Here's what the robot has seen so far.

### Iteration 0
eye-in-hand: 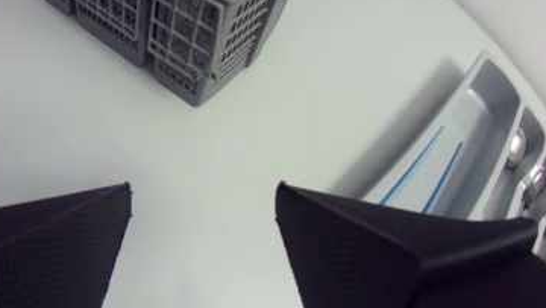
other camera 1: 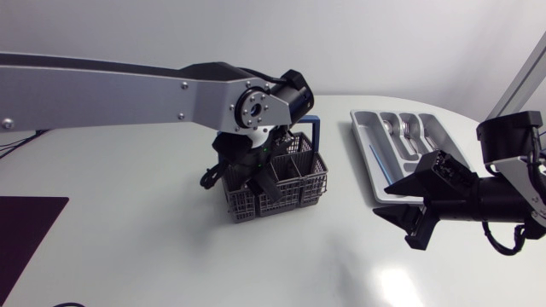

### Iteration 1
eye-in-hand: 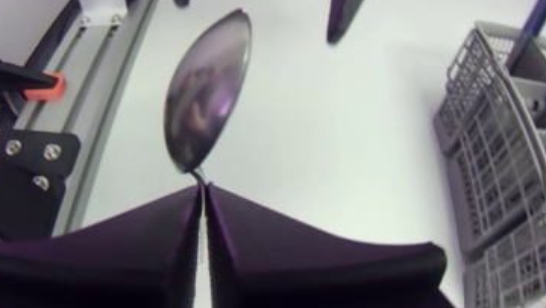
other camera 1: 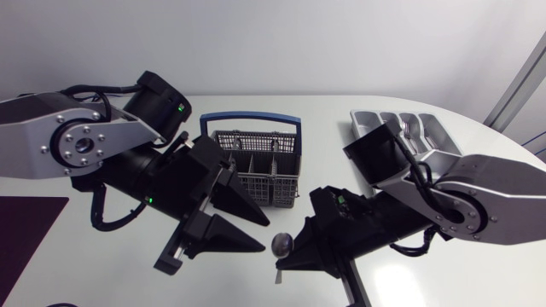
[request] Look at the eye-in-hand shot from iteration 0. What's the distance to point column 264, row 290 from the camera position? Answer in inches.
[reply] Approx. 9.1 in.
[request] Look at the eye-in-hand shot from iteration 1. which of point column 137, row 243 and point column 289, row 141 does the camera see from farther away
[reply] Point column 289, row 141.
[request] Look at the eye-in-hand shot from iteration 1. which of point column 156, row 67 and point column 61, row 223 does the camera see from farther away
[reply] Point column 156, row 67.
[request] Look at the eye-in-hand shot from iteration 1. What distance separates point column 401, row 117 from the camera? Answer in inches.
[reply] Approx. 13.2 in.
